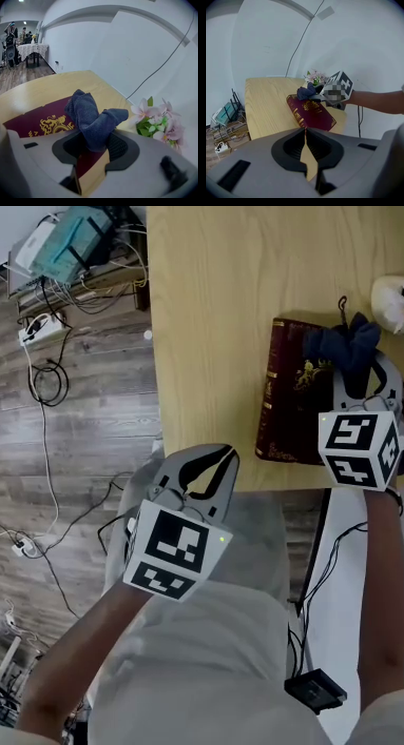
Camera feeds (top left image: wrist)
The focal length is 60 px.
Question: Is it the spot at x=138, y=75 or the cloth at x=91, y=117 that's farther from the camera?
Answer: spot at x=138, y=75

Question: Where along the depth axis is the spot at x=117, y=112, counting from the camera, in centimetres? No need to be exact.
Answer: 10

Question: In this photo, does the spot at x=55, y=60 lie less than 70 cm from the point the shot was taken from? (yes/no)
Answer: No

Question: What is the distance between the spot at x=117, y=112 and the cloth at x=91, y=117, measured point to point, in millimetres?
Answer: 45

